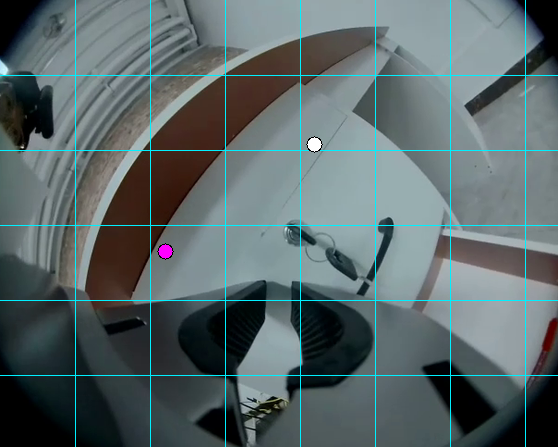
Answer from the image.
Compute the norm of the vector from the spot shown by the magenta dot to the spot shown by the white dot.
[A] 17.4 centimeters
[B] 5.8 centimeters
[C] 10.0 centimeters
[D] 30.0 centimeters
[A]
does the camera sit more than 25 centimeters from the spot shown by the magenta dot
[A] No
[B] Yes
[A]
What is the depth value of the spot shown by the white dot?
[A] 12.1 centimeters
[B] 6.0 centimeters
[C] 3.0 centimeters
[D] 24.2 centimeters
[A]
